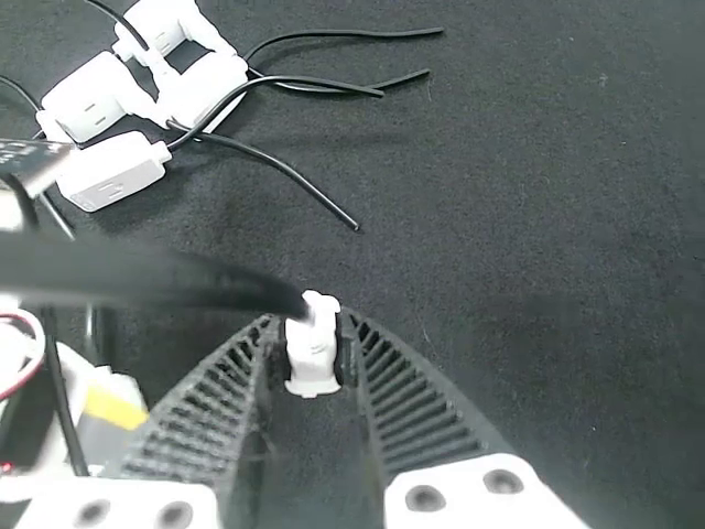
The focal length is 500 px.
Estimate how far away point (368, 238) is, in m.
0.260
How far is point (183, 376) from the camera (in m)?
0.239
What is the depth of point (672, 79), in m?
0.285
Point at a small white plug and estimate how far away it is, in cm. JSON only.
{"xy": [312, 344], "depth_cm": 12.1}
